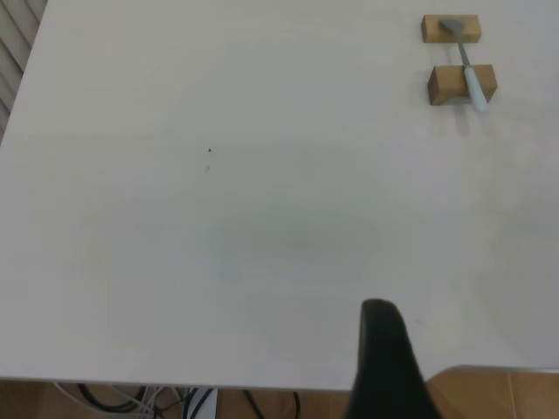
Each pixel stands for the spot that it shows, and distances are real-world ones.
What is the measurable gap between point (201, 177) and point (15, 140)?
0.646 ft

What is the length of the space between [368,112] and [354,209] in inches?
4.58

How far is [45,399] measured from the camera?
47.49 inches

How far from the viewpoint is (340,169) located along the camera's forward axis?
1.733 feet

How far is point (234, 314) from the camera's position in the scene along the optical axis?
46.4 cm

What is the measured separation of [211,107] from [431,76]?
0.761ft

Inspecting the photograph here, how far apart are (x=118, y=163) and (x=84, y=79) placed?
0.12 metres

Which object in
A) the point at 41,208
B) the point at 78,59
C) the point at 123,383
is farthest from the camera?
the point at 78,59

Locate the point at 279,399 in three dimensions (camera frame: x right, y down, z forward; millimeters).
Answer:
(-12, 405, 1184)

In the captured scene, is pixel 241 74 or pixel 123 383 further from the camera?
pixel 241 74

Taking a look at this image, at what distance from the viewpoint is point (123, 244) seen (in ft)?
1.62

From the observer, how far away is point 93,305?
470 mm

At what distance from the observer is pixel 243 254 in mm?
489

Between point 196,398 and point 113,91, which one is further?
point 196,398

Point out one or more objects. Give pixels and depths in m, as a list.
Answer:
- spoon [469, 73]: 0.536 m

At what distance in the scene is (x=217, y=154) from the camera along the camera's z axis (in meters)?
0.54

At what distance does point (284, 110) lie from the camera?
56.2 centimetres

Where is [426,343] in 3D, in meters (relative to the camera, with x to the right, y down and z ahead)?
(0.118, 0.107, 0.451)
